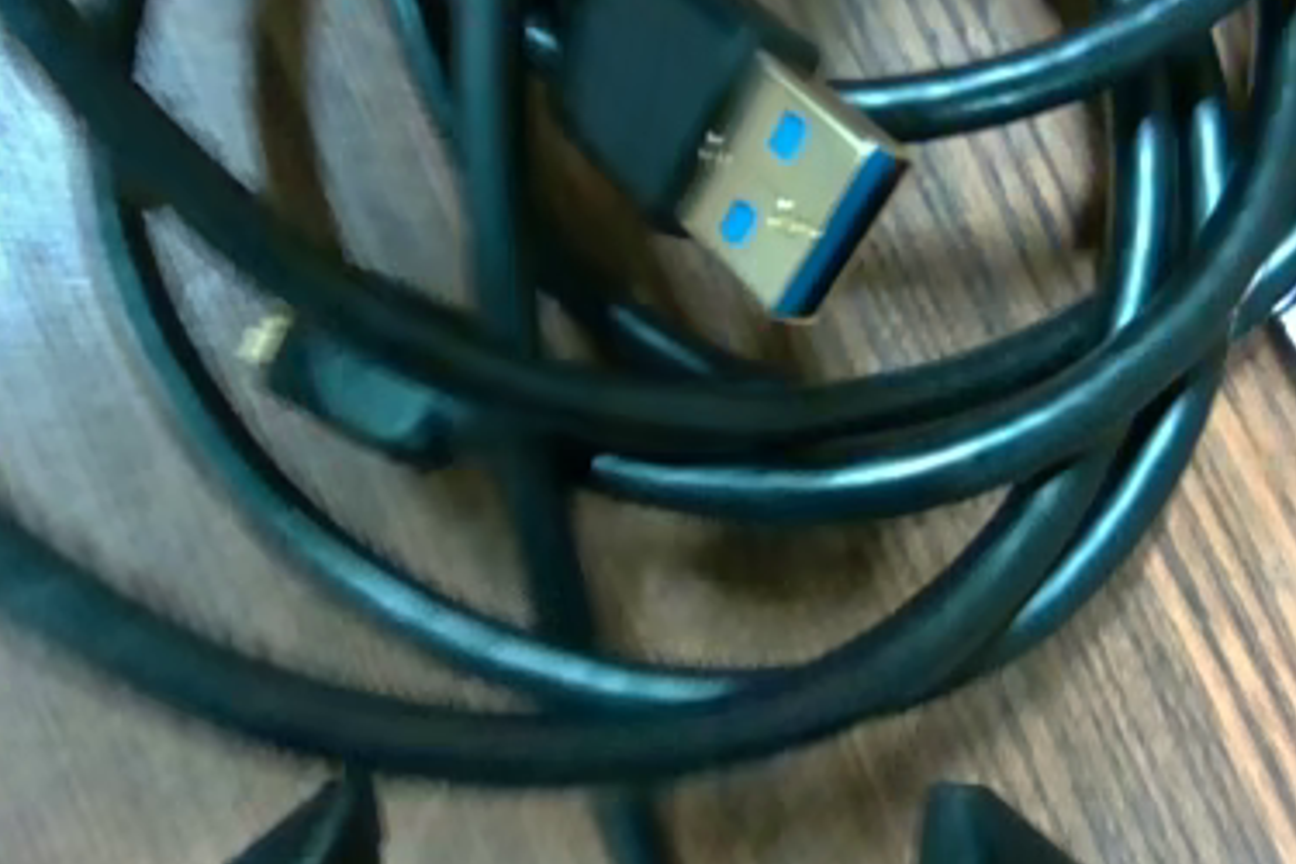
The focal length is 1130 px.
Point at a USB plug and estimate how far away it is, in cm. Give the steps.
Location: (755, 167)
Opposite edges: (648, 213), (787, 32)
Apparent span = √((787 - 648)² + (213 - 32)²) = 228 px
Physical span ≈ 1.6 cm
Distance = focal length · physical span / apparent span = 1130 · 1.6 / 228 = 7.9 cm
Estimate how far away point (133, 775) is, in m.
0.12
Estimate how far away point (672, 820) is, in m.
0.11
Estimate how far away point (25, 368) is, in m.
0.12
